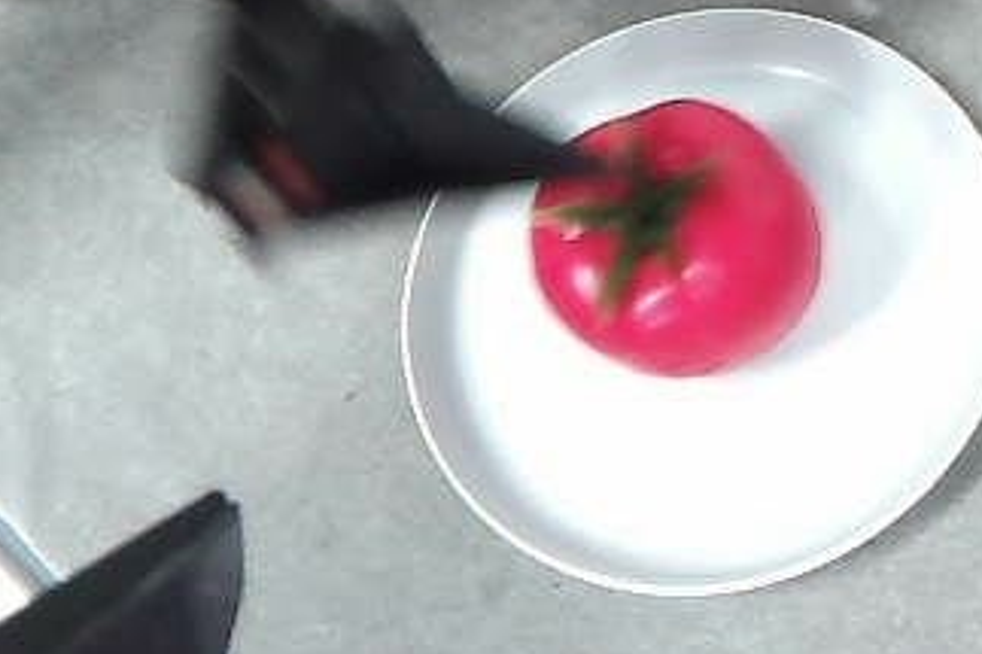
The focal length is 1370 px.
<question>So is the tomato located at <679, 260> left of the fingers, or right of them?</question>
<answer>Right, I think.</answer>
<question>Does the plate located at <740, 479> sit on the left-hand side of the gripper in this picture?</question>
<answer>No</answer>
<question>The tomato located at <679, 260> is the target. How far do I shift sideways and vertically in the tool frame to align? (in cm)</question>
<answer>Move the gripper 1.2cm to the right and 7.4cm down.</answer>
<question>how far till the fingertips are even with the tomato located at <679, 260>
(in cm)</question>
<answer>23.1cm in the pointing direction.</answer>
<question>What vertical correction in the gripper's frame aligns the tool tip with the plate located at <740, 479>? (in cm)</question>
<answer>The TCP, moving up or down in the gripper's own frame to center on the plate located at <740, 479>, needs to go 14.2cm down.</answer>
